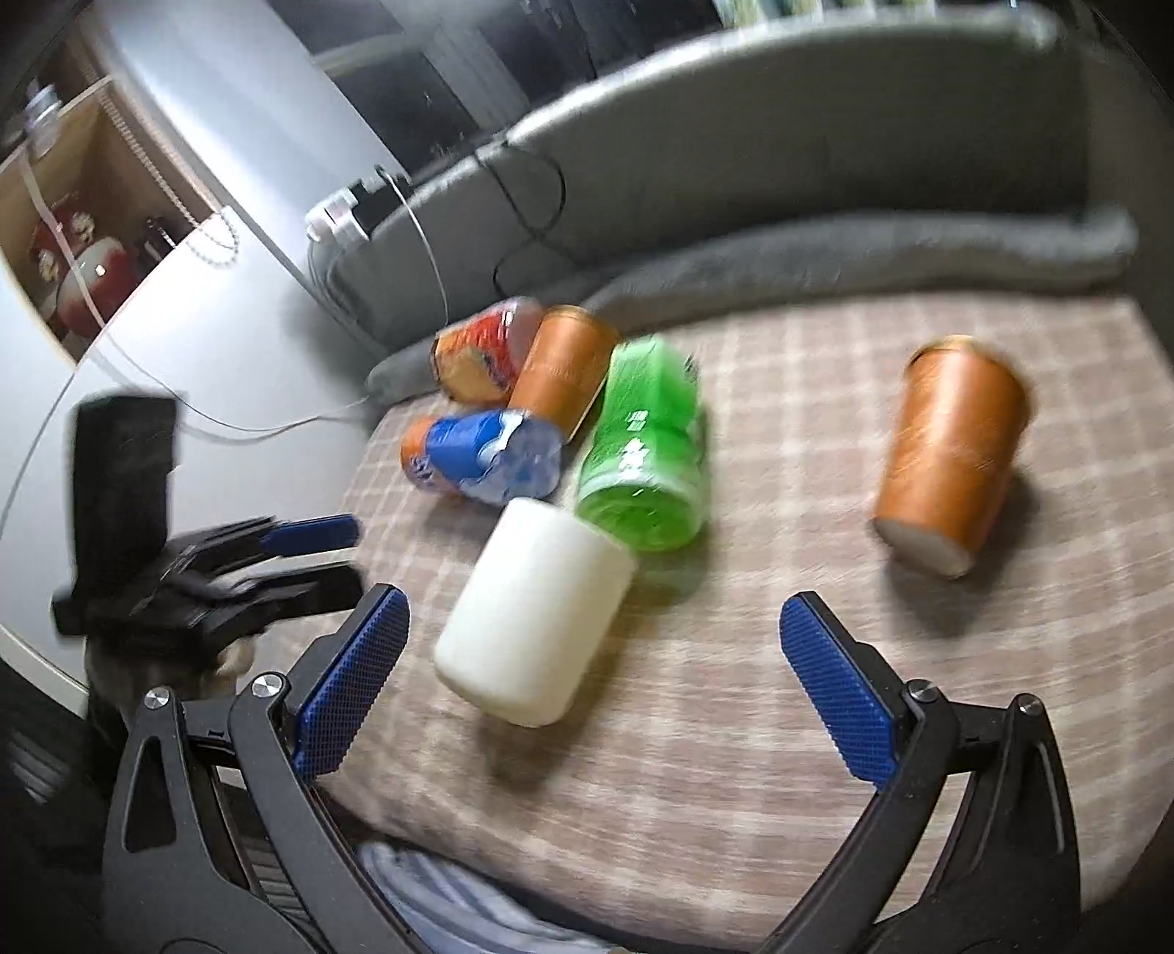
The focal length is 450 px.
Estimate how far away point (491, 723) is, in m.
0.227
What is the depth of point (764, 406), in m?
0.268
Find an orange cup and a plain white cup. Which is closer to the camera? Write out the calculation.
Orange cup: pixel (560, 382), depth ≈ 31.1 cm
Plain white cup: pixel (536, 607), depth ≈ 18.8 cm
Compare the depths: 18.8 < 31.1
Closer to the camera: plain white cup
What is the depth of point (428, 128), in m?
0.771
